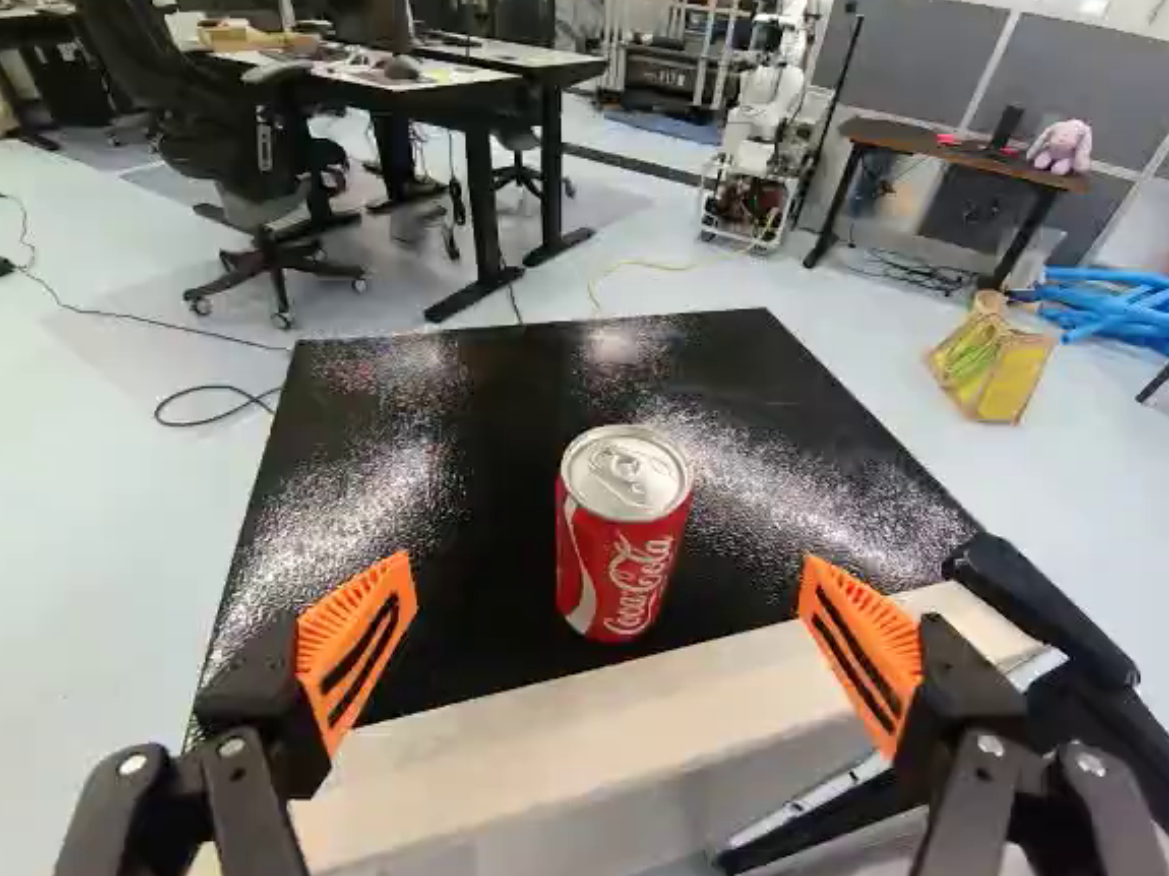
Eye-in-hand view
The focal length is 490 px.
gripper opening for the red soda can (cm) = 6
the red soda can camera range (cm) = 19
